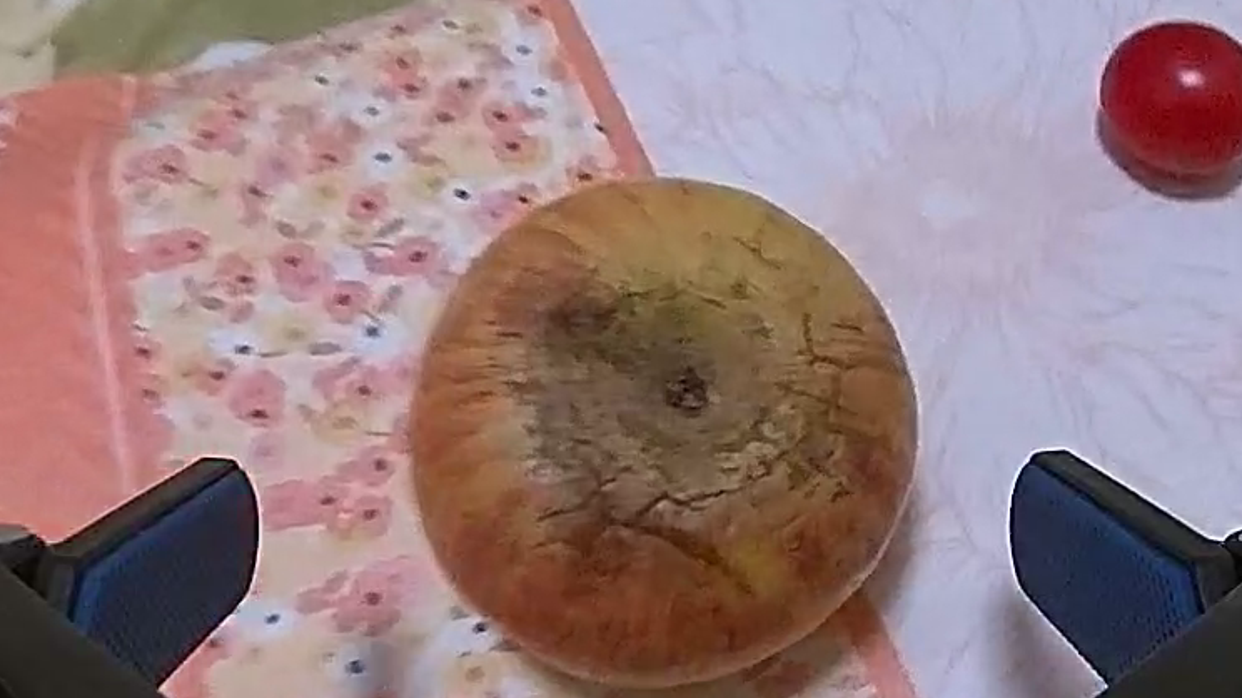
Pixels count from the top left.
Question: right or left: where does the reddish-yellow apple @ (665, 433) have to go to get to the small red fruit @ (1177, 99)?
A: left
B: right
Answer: B

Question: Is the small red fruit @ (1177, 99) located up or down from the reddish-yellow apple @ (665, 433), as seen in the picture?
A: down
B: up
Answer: B

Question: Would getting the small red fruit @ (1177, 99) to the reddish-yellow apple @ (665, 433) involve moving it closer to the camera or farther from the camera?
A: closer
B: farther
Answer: A

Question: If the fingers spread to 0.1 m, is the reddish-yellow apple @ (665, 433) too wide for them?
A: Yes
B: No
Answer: B

